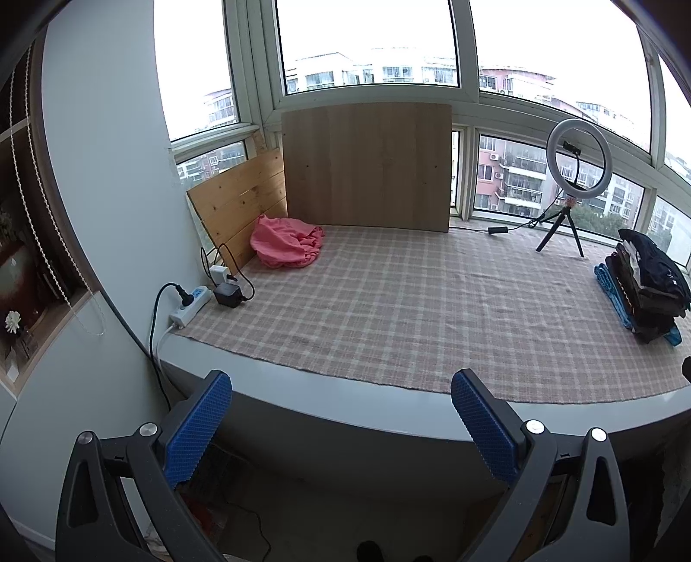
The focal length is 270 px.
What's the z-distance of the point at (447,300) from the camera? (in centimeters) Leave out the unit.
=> 53.3
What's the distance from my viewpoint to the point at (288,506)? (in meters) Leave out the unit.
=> 0.773
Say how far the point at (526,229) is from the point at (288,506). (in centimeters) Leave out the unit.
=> 136.9
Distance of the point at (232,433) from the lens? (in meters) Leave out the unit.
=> 0.648
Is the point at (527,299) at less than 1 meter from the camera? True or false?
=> true
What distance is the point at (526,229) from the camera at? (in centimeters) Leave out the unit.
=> 76.7
